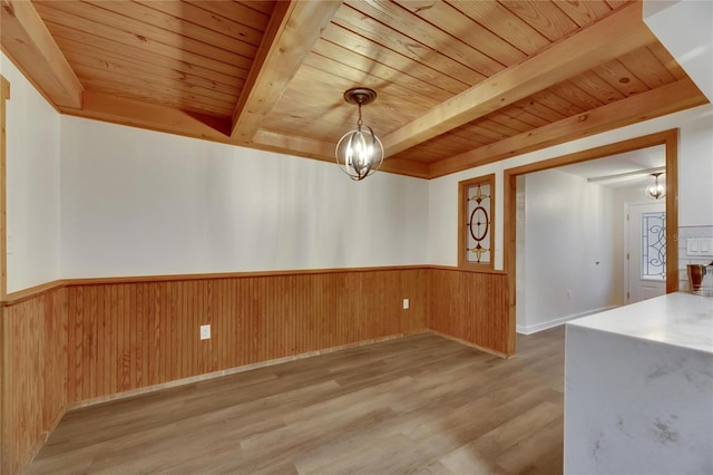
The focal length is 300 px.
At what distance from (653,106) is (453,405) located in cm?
258

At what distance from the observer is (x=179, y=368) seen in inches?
101

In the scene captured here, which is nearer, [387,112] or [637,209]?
[387,112]

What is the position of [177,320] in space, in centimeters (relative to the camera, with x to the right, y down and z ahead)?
(-150, 70, 256)

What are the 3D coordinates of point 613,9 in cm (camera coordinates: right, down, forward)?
(119, -106, 141)

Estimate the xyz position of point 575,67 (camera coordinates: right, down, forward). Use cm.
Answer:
(118, -92, 164)

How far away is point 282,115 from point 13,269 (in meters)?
1.95

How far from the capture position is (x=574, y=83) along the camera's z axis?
2.06 metres

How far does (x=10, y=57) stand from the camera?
5.10 ft

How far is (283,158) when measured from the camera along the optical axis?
3.11 meters

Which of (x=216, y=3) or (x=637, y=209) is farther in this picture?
(x=637, y=209)

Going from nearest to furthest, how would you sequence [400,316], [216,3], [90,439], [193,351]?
[216,3] → [90,439] → [193,351] → [400,316]

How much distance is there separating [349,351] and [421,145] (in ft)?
7.97

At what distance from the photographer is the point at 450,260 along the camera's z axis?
389 centimetres

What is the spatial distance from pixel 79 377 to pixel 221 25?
2573mm

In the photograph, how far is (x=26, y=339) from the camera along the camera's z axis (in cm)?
164

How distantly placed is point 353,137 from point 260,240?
1.45 metres

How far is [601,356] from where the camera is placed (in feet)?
3.42

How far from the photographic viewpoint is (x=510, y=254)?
3.25m

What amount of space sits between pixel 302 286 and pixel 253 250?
0.63 meters

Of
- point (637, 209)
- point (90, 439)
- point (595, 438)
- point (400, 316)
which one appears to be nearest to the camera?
point (595, 438)

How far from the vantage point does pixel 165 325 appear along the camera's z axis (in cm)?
251
